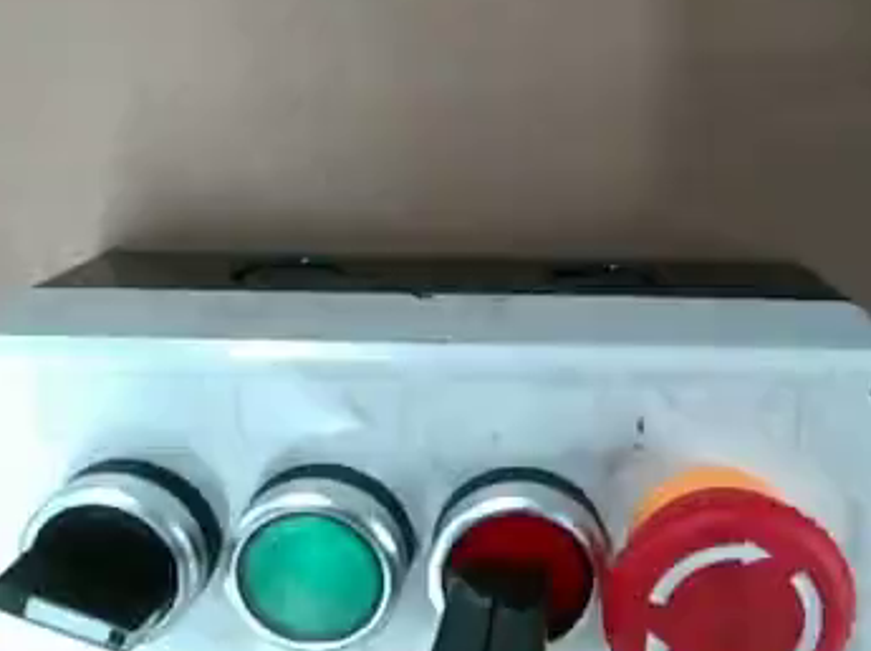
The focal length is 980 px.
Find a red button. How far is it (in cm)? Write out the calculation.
Location: (730, 594)
Opposite edges: (604, 590), (854, 603)
Size in pixels = √((854 − 604)² + (603 − 590)²) = 250 px
Actual size ≈ 3.8 cm
Depth = focal length × actual size / size in pixels = 980 × 3.8 / 250 = 14.9 cm
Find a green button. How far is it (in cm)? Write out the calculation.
Location: (309, 574)
Opposite edges: (238, 579), (382, 579)
Size in pixels = 382 − 238 = 144 px
Actual size ≈ 2.3 cm
Depth = focal length × actual size / size in pixels = 980 × 2.3 / 144 = 15.7 cm
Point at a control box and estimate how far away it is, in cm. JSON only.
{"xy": [218, 473], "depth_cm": 16.5}
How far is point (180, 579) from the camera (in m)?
0.157
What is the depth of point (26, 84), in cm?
21.4
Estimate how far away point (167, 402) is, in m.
0.163
